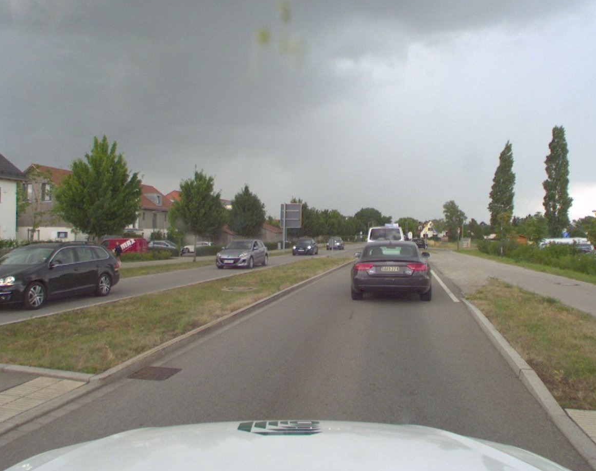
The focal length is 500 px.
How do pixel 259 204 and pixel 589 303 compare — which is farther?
pixel 259 204

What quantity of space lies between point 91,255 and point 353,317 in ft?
24.7

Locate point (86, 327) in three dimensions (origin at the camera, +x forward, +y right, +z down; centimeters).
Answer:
(784, -341, 145)

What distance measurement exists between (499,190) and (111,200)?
62.7m

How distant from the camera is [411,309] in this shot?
34.1 ft

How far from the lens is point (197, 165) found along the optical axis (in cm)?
3758

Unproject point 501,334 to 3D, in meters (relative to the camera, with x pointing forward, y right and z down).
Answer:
(7.16, 2.82, 1.36)

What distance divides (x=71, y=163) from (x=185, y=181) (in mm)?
13233

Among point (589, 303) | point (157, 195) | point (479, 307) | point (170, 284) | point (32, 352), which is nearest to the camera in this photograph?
point (32, 352)

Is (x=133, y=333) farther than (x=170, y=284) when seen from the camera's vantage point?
No

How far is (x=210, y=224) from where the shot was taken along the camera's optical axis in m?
36.9

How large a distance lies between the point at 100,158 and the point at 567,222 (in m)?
66.9

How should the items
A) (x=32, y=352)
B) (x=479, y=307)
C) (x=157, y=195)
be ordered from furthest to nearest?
(x=157, y=195)
(x=479, y=307)
(x=32, y=352)

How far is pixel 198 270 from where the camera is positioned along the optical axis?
2347cm

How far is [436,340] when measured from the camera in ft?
23.7

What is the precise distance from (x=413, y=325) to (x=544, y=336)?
235 centimetres

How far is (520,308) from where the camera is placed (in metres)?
9.97

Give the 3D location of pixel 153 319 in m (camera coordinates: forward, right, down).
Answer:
(8.76, -2.59, 1.47)

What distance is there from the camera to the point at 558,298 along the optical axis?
1174 cm

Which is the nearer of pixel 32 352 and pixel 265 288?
pixel 32 352

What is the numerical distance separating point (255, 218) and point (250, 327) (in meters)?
40.0

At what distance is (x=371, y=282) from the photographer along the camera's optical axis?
11.0 m

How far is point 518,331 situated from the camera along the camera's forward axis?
24.4ft
